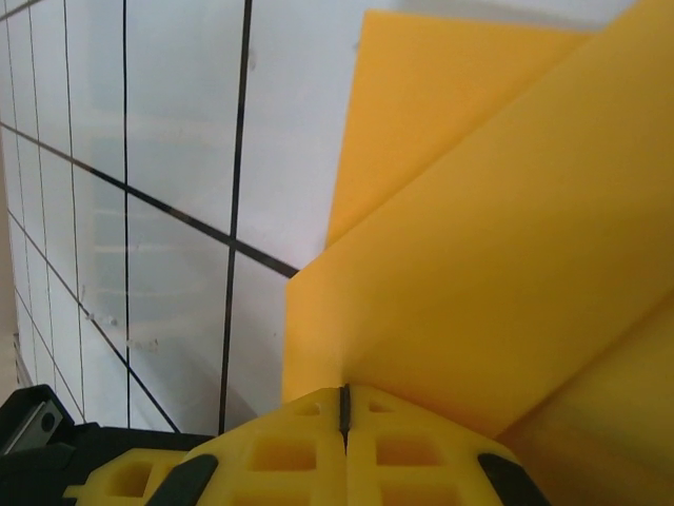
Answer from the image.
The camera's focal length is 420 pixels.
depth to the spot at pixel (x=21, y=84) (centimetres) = 36
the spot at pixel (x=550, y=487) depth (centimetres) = 7
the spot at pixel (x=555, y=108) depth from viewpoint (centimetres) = 6
